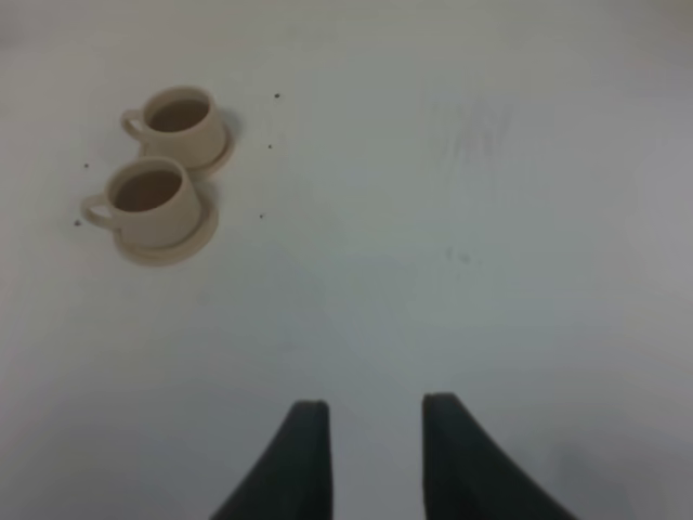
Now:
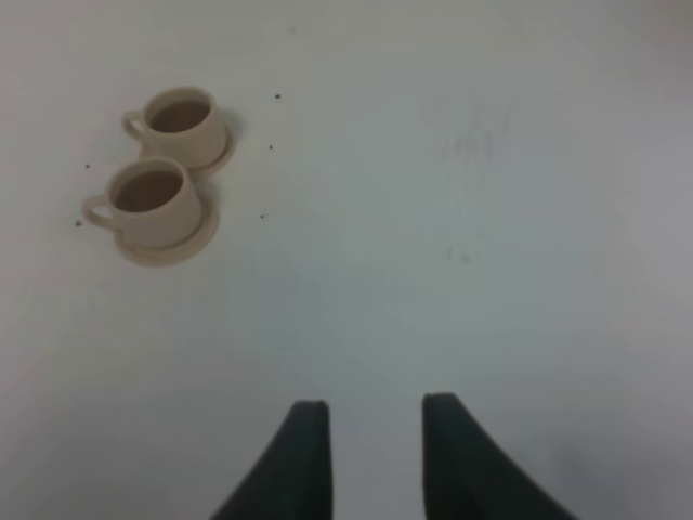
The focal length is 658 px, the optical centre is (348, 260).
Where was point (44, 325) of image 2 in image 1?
[44, 324]
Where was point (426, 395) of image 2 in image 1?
[426, 395]
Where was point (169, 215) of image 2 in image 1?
[168, 214]
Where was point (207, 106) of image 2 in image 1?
[206, 105]
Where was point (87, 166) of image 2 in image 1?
[85, 165]
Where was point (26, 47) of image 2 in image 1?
[24, 46]
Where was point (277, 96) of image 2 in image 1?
[276, 96]
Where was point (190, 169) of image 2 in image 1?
[189, 169]
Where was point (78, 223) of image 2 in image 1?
[77, 223]
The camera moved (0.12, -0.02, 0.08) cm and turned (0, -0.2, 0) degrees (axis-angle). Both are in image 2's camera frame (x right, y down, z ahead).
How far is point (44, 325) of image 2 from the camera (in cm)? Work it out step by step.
Match in image 1: (44, 324)
Lens distortion: small
With the camera's turn undone = (44, 324) rotated by (0, 0.2, 0) degrees = (47, 324)
Shift in x = 47 - 44 = 3 px, too small to triangulate
Estimated depth: about 42.3 cm
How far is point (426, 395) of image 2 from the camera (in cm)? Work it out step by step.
Match in image 1: (426, 395)
Lens distortion: small
With the camera's turn undone = (426, 395) rotated by (0, 0.2, 0) degrees = (428, 395)
Shift in x = 428 - 426 = 2 px, too small to triangulate
Estimated depth: about 36.9 cm
